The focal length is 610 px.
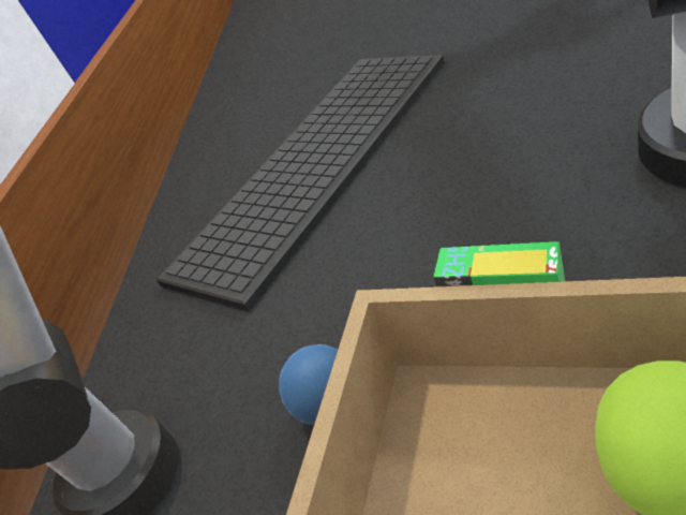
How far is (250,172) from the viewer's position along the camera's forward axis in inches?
29.74

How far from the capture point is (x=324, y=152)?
696 mm

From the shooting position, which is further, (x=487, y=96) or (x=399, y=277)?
(x=487, y=96)

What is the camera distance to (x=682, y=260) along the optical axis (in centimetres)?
44.5

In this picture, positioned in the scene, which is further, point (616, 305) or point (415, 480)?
point (415, 480)

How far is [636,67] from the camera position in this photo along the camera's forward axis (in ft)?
2.098

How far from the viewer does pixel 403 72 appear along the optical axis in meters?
0.775

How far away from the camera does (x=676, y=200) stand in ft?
1.602

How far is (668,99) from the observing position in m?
0.527

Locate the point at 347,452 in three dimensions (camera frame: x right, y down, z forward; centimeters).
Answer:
(0.3, 11.8, 36.9)

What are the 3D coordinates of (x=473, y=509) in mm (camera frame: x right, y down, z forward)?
(78, 150, 364)

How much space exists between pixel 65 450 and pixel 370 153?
43.2 cm

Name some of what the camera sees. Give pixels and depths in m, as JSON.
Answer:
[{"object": "keyboard", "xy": [298, 184], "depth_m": 0.665}]

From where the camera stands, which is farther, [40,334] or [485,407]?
[485,407]

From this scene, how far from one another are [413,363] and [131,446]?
214 millimetres

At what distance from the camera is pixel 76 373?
1.272ft

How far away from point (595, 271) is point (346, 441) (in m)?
0.235

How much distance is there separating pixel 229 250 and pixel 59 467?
0.267 meters
